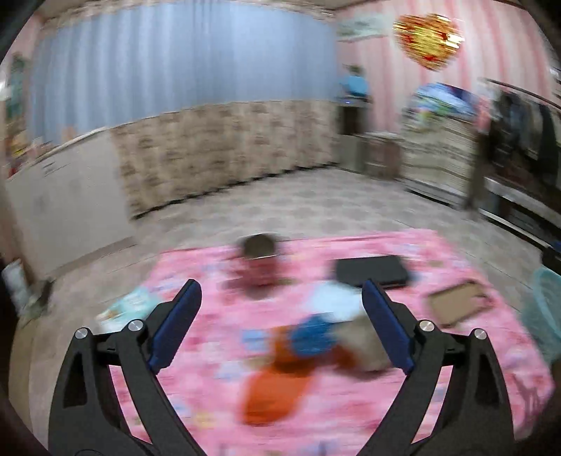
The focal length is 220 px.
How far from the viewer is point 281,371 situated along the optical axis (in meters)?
0.223

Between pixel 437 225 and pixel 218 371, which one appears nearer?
pixel 218 371

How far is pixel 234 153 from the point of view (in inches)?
90.32

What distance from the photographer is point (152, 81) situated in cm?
147.1

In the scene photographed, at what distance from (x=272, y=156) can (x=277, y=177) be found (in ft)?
0.902

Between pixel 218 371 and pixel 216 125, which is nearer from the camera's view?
pixel 218 371

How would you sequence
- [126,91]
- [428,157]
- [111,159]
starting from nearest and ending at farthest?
[111,159], [126,91], [428,157]

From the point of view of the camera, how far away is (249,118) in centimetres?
222.4

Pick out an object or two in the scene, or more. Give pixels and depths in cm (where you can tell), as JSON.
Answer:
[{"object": "orange wrapper", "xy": [274, 396], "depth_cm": 18.6}, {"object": "black flat box", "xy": [372, 270], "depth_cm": 36.0}, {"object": "pink mat", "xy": [351, 403]}, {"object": "printed packet", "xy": [130, 305], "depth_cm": 26.1}, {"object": "dark red cup", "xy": [259, 261], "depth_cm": 32.6}]

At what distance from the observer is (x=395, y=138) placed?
2.017 metres

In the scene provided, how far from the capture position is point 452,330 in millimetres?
223

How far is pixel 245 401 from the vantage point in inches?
7.33

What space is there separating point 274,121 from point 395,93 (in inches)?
63.74

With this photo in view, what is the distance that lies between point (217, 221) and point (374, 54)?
112.99 inches

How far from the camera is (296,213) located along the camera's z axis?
1.731 meters

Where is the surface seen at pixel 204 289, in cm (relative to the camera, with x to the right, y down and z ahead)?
(-13.7, 12.1, 36.4)

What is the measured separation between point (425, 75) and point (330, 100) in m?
1.396

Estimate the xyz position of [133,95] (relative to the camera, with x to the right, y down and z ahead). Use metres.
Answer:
(-1.376, -1.191, 1.422)
